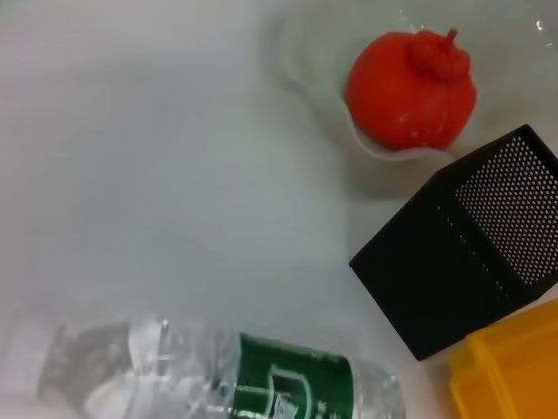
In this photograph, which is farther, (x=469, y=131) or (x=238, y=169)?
(x=469, y=131)

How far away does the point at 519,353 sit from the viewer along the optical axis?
326mm

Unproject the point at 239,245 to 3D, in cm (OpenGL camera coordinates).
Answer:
(-2.3, -2.1, -35.5)

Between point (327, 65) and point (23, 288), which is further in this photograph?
point (327, 65)

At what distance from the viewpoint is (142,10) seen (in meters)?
0.418

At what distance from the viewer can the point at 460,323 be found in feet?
1.009

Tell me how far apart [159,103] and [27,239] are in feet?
0.390

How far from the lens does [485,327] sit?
29.5 centimetres

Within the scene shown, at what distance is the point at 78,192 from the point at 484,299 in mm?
222

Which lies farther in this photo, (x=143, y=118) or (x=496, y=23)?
(x=496, y=23)

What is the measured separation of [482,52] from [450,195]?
0.762 feet

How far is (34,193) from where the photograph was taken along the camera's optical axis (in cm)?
33.5

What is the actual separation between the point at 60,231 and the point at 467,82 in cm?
26.5

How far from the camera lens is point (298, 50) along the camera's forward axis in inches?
16.06

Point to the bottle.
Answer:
(262, 391)

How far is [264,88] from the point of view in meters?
0.417

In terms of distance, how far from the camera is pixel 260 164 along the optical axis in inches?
15.20

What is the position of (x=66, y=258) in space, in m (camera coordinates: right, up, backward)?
(-0.112, -0.026, -0.323)
